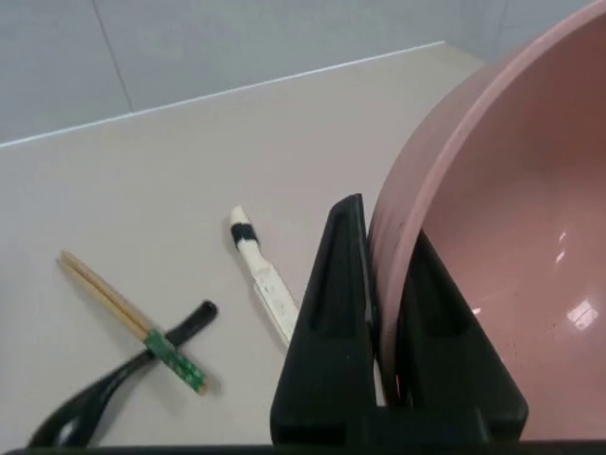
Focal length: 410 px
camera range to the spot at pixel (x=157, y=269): 408 millimeters.
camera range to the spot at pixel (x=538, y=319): 144 millimeters.
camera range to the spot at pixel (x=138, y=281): 398 millimeters.
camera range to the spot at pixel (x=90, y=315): 368 millimeters.
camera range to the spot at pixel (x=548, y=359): 141 millimeters.
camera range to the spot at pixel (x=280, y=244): 435 millimeters.
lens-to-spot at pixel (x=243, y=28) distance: 633 millimeters.
